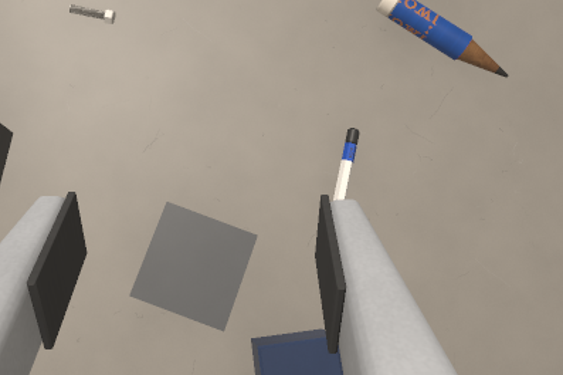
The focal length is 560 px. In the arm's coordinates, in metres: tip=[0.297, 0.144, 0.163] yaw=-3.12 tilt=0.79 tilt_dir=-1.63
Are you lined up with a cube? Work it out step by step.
Cube: pixel (194, 266)
Going straight down, the gripper lands at: (200, 253)
Error right in the image ≈ -0.002 m
Error up in the image ≈ -0.006 m
Image right, in the arm's axes = (cos(yaw), sin(yaw)) = (cos(-3.12), sin(-3.12)) = (-1.000, -0.022)
Image up, in the arm's axes = (-sin(yaw), cos(yaw)) = (0.022, -1.000)
Move = error right × image right + error up × image up = -0.002 × (-1.000, -0.022) + (-0.006) × (0.022, -1.000) = (0.002, 0.006) m
Target = tip + move = (0.297, 0.144) + (0.002, 0.006) = (0.299, 0.150) m
Distance to move = √(0.002² + 0.006²) = 0.006 m
Lined up (within 0.02 m)? 0.006 < 0.02, so yes
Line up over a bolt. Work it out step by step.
Bolt: pixel (94, 13)
Going straight down, the gripper lands at: (200, 253)
Error right in the image ≈ -0.066 m
Error up in the image ≈ 0.140 m
Image right, in the arm's axes = (cos(yaw), sin(yaw)) = (cos(-3.12), sin(-3.12)) = (-1.000, -0.022)
Image up, in the arm's axes = (-sin(yaw), cos(yaw)) = (0.022, -1.000)
Move = error right × image right + error up × image up = -0.066 × (-1.000, -0.022) + 0.140 × (0.022, -1.000) = (0.069, -0.139) m
Target = tip + move = (0.297, 0.144) + (0.069, -0.139) = (0.366, 0.005) m
Distance to move = √(0.069² + (-0.139)²) = 0.155 m
Lined up to begin with (within 0.02 m)? 0.155 ≥ 0.02, so no
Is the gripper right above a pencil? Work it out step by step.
Pencil: pixel (346, 164)
Going straight down, the gripper lands at: (200, 253)
Error right in the image ≈ 0.082 m
Error up in the image ≈ 0.052 m
Image right, in the arm's axes = (cos(yaw), sin(yaw)) = (cos(-3.12), sin(-3.12)) = (-1.000, -0.022)
Image up, in the arm's axes = (-sin(yaw), cos(yaw)) = (0.022, -1.000)
Move = error right × image right + error up × image up = 0.082 × (-1.000, -0.022) + 0.052 × (0.022, -1.000) = (-0.081, -0.054) m
Target = tip + move = (0.297, 0.144) + (-0.081, -0.054) = (0.216, 0.090) m
Distance to move = √((-0.081)² + (-0.054)²) = 0.097 m
Lined up (within 0.02 m)? 0.097 ≥ 0.02, so no
